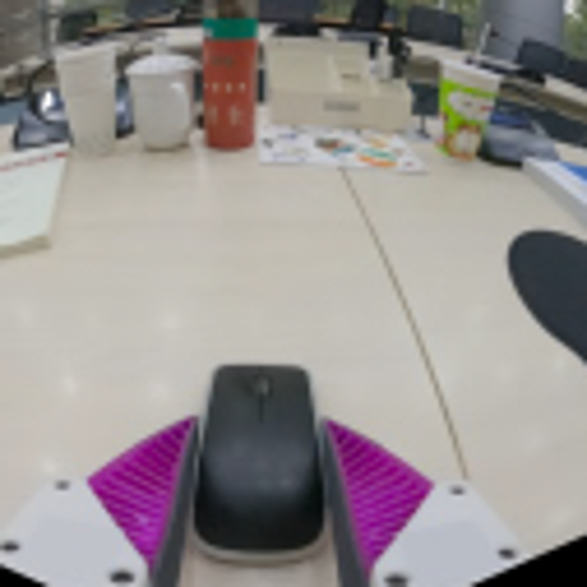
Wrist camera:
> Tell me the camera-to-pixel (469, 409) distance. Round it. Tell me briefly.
22 cm or so.
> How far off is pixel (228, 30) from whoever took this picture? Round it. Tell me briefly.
Approximately 38 cm.
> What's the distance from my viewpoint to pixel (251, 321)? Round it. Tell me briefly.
It's roughly 27 cm from the lens.
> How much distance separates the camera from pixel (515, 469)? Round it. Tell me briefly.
Maybe 19 cm.
